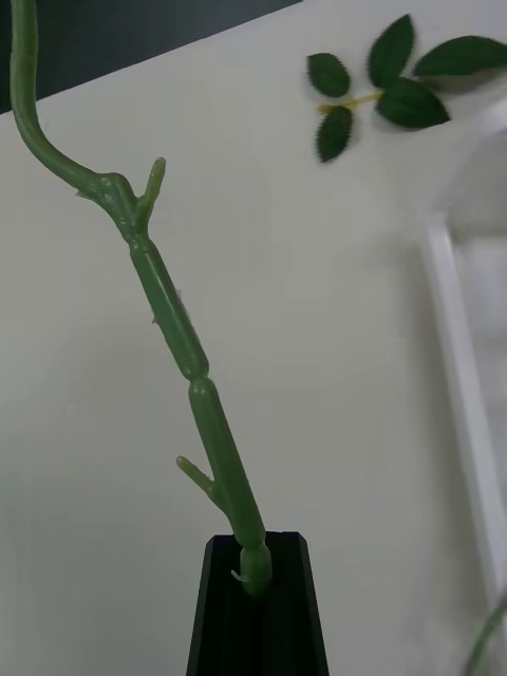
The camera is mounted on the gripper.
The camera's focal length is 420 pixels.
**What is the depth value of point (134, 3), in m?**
approximately 1.267 meters

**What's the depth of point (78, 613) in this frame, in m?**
approximately 0.431 meters

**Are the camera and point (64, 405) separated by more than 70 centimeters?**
no

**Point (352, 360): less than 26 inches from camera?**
yes

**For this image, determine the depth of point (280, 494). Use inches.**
approximately 14.1 inches

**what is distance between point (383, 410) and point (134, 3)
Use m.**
approximately 1.512 meters

